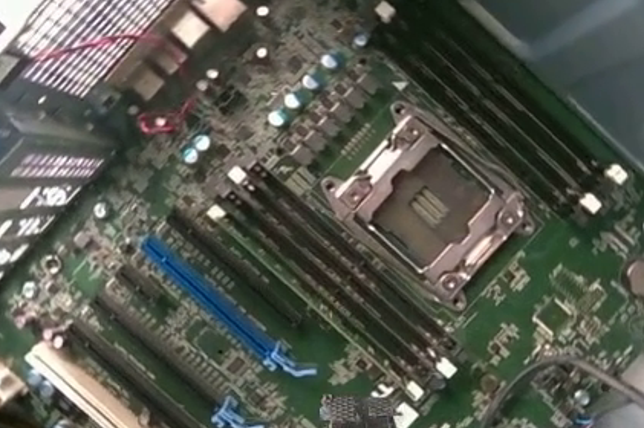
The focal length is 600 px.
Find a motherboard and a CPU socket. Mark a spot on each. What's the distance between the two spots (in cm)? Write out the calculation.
Motherboard: at (351, 205), depth ≈ 32.8 cm
CPU socket: at (435, 213), depth ≈ 33.3 cm
Difference across the image ≈ 4.7 cm
Depth difference = 33.3 - 32.8 = 0.5 cm
Straight-line distance = √(difference across the image² + depth difference²) = √(4.7² + 0.5²) = 4.7 cm
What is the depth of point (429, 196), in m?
0.333
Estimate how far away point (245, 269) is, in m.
0.330
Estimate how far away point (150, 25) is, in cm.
29.4
